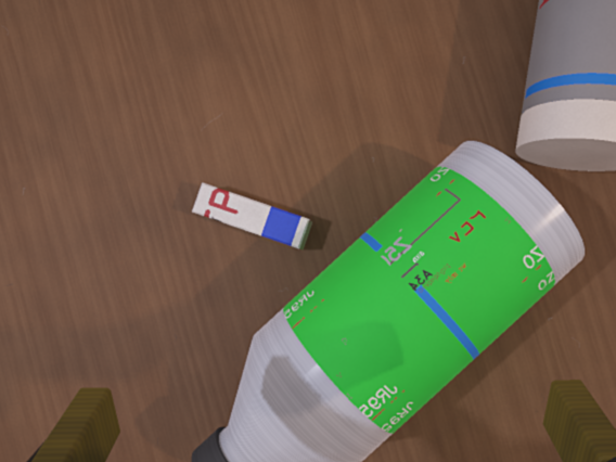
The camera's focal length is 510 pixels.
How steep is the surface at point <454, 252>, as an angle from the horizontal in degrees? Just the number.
11

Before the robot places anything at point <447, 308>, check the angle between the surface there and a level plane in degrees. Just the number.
11

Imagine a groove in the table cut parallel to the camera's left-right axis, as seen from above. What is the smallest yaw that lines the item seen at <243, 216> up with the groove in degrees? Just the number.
19

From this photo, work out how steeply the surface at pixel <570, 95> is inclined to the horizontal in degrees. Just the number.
36

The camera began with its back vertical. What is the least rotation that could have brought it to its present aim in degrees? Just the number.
83

